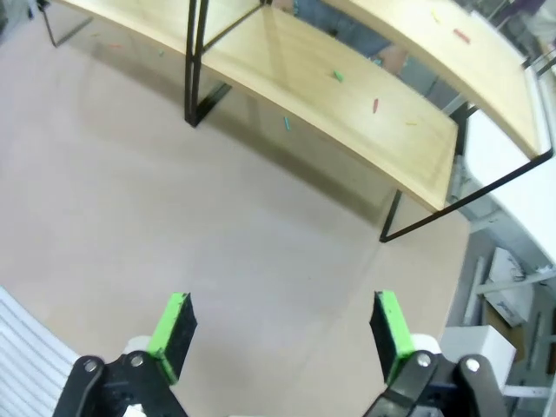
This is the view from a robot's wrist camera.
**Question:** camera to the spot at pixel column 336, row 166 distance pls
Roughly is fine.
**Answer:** approximately 568 millimeters

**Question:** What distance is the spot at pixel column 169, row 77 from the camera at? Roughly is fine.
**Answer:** approximately 539 millimeters

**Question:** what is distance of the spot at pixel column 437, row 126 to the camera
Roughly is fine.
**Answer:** approximately 458 millimeters

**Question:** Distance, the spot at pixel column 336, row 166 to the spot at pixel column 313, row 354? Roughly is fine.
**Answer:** approximately 332 millimeters

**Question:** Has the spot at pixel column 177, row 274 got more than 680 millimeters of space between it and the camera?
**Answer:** nope

